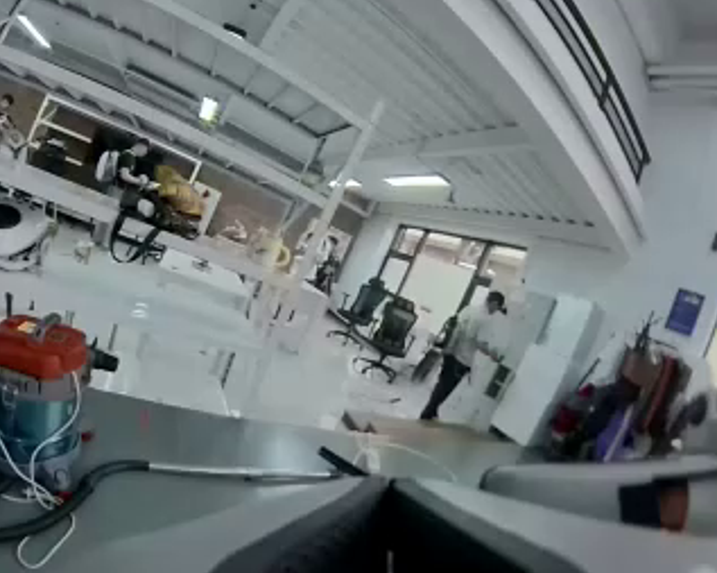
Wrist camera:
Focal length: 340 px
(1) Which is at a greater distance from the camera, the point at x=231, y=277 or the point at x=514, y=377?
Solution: the point at x=514, y=377
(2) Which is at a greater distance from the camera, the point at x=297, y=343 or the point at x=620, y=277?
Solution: the point at x=297, y=343
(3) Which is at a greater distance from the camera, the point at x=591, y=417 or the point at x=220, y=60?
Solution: the point at x=591, y=417
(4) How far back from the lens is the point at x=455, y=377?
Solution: 347 centimeters
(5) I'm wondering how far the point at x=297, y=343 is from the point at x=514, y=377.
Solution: 274 centimeters
